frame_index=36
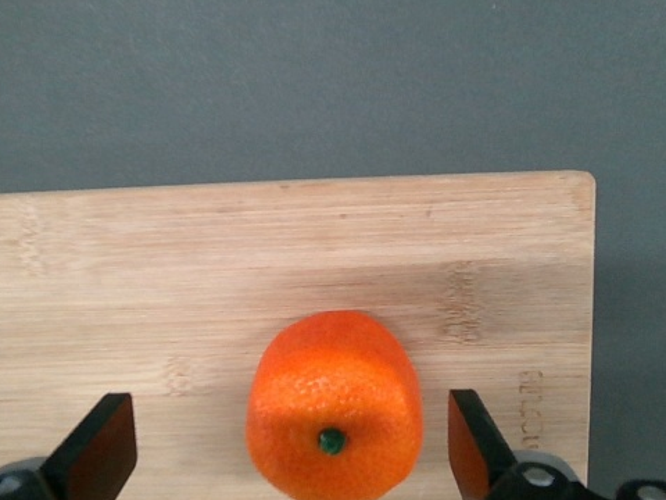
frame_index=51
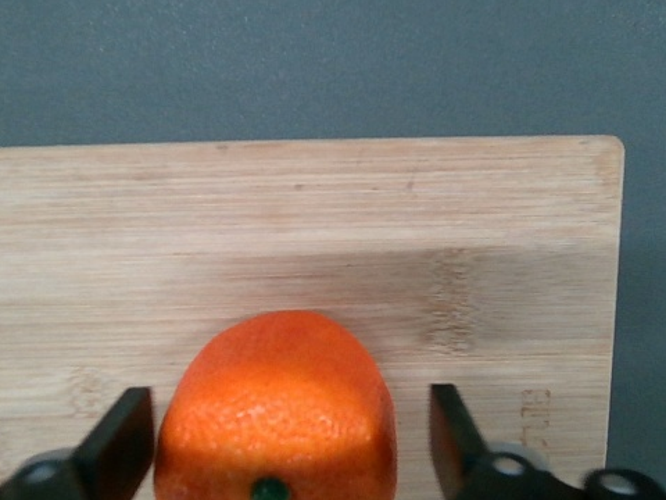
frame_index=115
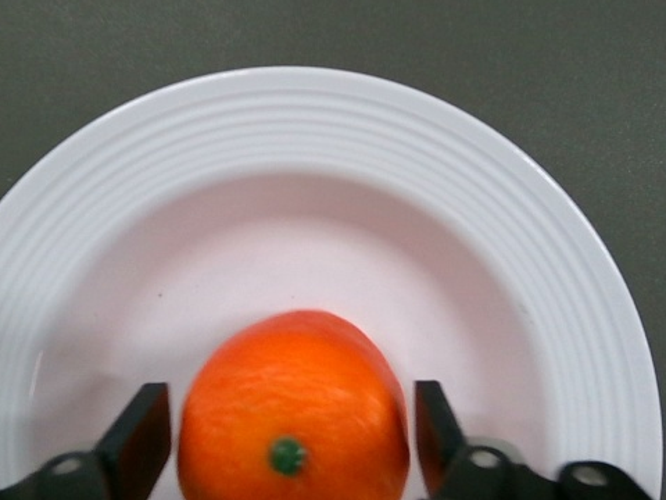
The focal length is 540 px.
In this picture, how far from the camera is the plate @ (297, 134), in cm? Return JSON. {"value_cm": 16.7}
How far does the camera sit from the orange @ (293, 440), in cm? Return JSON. {"value_cm": 13.2}
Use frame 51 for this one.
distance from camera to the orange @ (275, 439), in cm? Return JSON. {"value_cm": 12.6}
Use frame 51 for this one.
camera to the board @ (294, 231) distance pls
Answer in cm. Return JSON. {"value_cm": 17.3}
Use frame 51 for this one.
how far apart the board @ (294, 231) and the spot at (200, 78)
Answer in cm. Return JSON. {"value_cm": 6.1}
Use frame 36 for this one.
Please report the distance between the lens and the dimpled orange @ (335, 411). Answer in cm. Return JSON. {"value_cm": 18.3}
